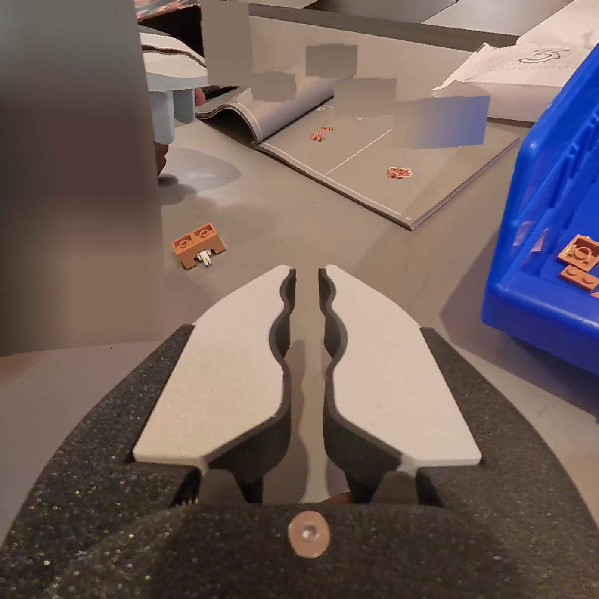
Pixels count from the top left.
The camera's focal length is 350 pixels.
camera depth of the surface at (224, 124) (centimeters):
39
distance camera to the surface at (160, 54) (centimeters):
24
camera-to-surface at (212, 220) distance (centimeters):
29
depth separation the surface at (50, 369) to the surface at (495, 30) (centimeters):
15
the surface at (339, 500) vs the surface at (480, 446) nearer camera:
surface at (480, 446)
